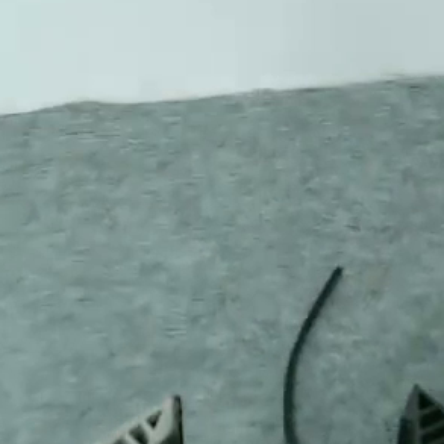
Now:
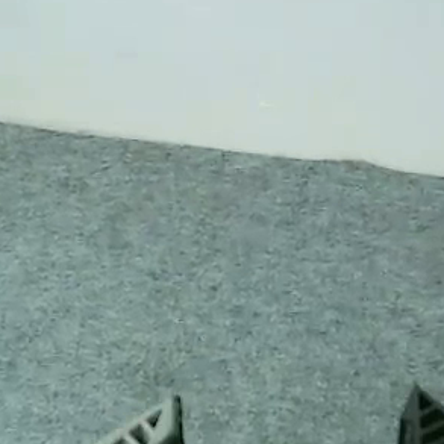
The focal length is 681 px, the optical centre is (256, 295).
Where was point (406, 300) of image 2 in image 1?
[156, 254]
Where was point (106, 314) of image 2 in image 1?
out of view
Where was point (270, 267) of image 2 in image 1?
out of view
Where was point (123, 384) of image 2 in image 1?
out of view
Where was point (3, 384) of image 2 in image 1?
out of view
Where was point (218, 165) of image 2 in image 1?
out of view
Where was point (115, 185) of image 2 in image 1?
out of view
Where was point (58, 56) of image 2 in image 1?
out of view
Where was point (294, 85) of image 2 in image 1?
out of view
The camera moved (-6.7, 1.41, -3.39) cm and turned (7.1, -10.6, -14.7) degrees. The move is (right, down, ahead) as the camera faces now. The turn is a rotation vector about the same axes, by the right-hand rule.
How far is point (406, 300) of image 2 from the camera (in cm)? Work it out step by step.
In image 1: (156, 254)
Lens distortion: small
With the camera's turn undone = (156, 254) rotated by (-7.1, 10.6, 14.7) degrees = (284, 330)
Disparity in x = 284 - 406 = -122 px
Pixels from centre = 284 - 256 = 28 px
Depth = (focal length * move right - pixels from centre * move ahead) / disparity = (681 * (-6.7) - 28 * (-3.39)) / (-122) = (-4562.7 - (-94.92)) / (-122) = -4467.78 / (-122) = 36.6 cm
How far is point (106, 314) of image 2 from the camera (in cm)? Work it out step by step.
In image 1: out of view, so can't triangulate
Depth ~ 37.0 cm
